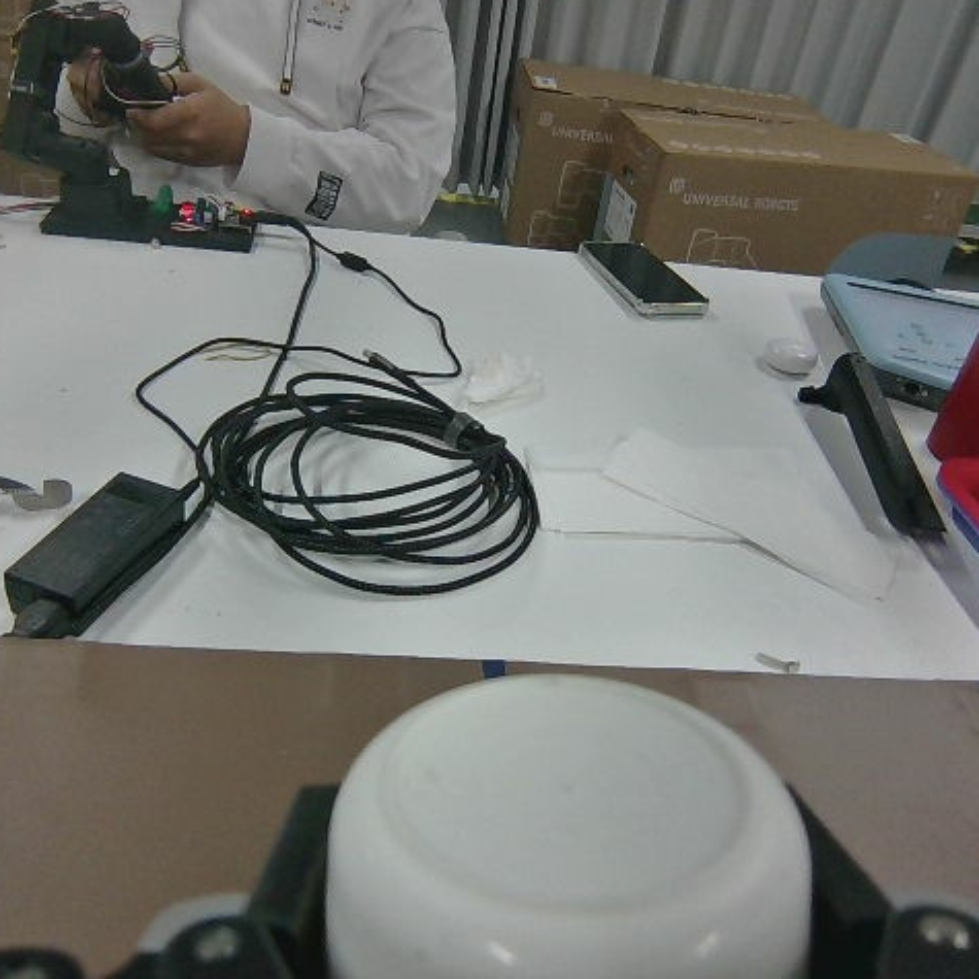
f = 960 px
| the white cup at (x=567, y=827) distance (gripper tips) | 5.0 centimetres |
